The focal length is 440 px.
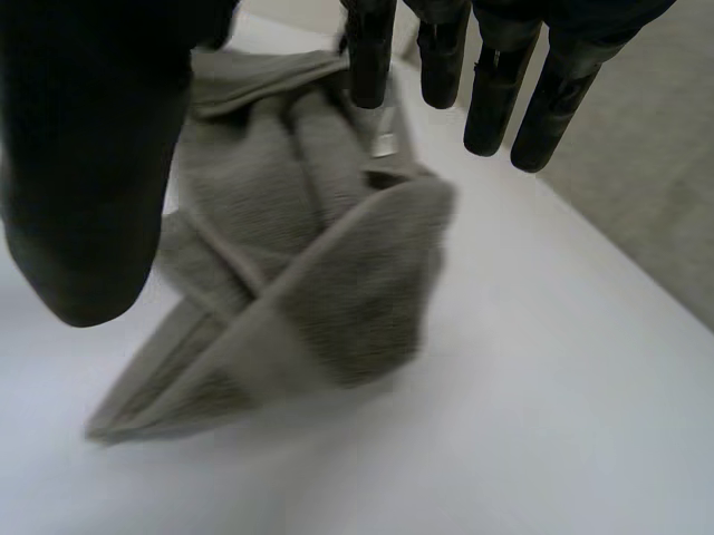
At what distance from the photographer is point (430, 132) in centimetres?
68.8

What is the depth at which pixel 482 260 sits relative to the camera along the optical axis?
19.22 inches

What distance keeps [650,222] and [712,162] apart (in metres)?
0.104

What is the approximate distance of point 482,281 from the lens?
0.461 m

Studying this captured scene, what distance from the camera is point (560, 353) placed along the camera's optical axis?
1.413 feet

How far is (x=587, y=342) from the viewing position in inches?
18.10

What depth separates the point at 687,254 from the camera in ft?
1.988

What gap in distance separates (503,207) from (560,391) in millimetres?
286

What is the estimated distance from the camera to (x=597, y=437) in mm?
371

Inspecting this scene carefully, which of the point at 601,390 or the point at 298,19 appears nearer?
the point at 601,390

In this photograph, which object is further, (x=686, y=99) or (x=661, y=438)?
(x=686, y=99)

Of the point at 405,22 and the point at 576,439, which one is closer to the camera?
the point at 576,439

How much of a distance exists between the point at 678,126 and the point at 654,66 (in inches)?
3.71

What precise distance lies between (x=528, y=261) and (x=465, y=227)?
87 millimetres

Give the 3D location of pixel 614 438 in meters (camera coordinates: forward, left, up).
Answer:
(0.378, -0.227, -0.152)

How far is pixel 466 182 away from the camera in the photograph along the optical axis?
0.612 m

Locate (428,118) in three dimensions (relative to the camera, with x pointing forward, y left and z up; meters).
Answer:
(0.730, -0.126, 0.242)
